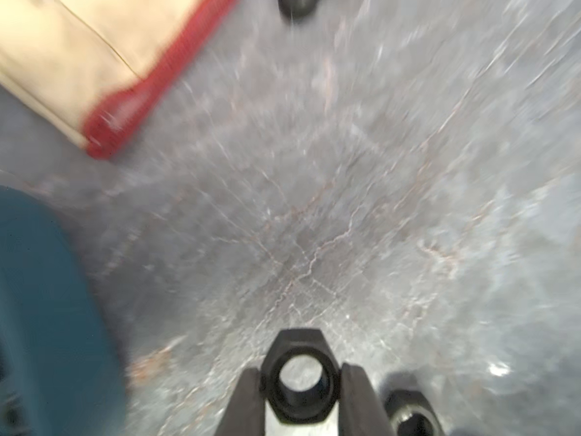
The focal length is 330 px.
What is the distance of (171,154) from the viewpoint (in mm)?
176

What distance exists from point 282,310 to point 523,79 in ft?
0.561

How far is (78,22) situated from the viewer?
0.556 ft

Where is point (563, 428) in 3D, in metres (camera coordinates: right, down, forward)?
(0.131, 0.094, 0.163)

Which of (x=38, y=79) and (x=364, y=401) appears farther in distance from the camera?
(x=38, y=79)

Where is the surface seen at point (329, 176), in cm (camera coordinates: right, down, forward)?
(2.1, -2.1, 17.3)

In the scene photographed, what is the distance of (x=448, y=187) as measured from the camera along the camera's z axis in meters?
0.171

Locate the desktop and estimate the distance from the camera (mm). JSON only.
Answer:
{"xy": [483, 212], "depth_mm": 169}

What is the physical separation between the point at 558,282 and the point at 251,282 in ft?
0.505

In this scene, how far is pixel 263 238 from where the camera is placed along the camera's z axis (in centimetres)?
17.3

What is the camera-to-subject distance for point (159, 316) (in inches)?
6.81

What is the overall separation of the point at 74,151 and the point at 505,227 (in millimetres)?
230

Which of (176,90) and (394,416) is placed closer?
(394,416)

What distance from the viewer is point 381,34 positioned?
176mm

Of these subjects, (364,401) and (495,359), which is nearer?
(364,401)

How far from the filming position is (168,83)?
17.5 cm

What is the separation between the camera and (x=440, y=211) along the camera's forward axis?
170 millimetres

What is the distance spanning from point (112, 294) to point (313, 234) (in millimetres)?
107

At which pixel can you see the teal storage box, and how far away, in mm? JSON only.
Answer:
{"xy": [22, 238], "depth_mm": 134}
